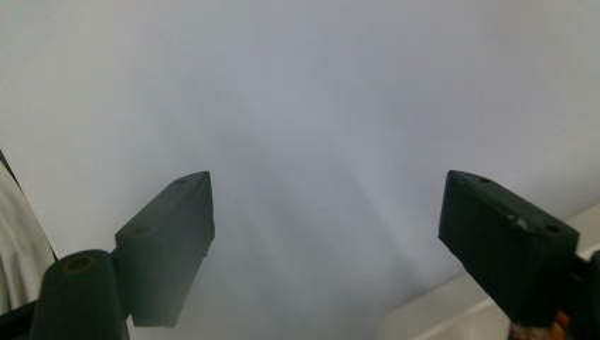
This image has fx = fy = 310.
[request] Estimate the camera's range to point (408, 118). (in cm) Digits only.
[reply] 19.1
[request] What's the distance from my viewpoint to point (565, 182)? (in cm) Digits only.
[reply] 18.4
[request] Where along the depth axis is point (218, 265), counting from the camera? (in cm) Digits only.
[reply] 20.6
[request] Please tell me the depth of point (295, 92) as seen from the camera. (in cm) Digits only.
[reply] 19.7
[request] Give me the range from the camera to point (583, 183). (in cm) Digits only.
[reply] 18.3
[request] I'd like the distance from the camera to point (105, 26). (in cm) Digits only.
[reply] 20.9
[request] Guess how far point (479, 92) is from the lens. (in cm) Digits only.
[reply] 18.7
